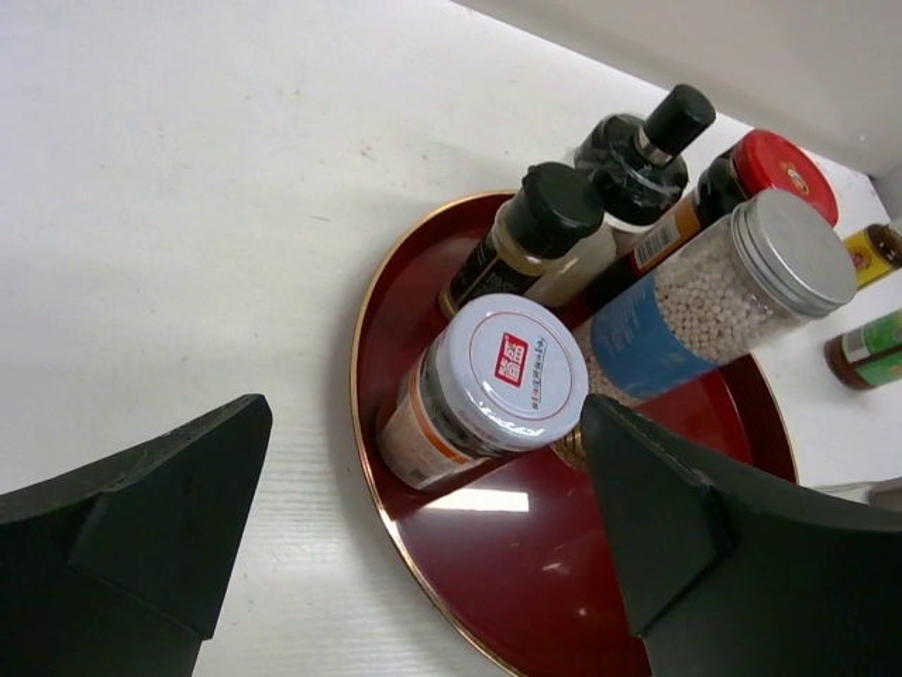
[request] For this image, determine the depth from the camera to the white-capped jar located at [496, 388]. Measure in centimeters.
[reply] The camera is 19.7 cm from the white-capped jar located at [496, 388].
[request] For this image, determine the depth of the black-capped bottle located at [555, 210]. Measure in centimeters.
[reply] The camera is 23.8 cm from the black-capped bottle located at [555, 210].
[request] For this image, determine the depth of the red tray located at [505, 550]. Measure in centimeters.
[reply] The camera is 27.5 cm from the red tray located at [505, 550].
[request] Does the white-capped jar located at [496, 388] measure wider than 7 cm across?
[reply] no
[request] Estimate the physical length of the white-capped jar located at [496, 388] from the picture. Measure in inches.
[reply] I'd guess 3.8 in.
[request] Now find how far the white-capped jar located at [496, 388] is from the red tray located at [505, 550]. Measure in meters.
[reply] It's about 0.117 m.
